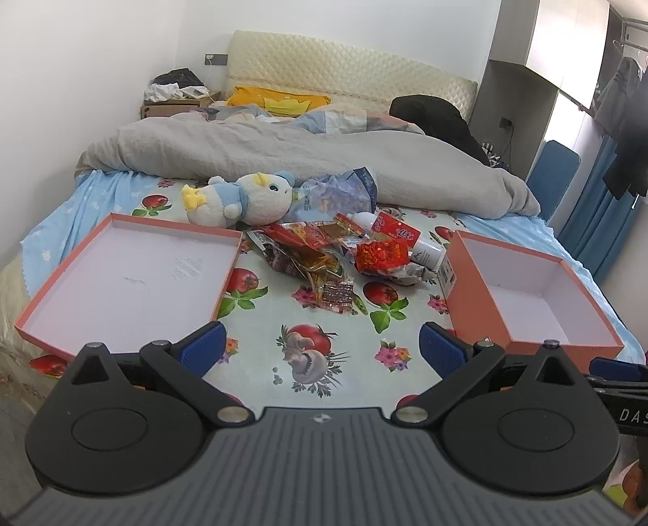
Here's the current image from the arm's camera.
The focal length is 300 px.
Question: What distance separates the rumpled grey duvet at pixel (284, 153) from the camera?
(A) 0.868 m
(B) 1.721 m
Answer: A

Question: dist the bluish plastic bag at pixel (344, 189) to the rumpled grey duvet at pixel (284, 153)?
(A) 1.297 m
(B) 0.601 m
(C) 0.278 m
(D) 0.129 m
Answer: C

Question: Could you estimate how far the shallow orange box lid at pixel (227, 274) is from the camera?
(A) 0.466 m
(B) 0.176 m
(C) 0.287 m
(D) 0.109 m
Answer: A

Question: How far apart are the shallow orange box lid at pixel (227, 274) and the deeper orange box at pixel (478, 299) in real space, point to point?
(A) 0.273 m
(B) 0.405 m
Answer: B

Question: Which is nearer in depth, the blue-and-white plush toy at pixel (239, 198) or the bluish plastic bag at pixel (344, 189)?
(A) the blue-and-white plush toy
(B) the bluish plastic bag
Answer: A

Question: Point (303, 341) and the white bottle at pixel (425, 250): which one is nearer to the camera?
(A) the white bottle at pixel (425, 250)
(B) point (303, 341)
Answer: B

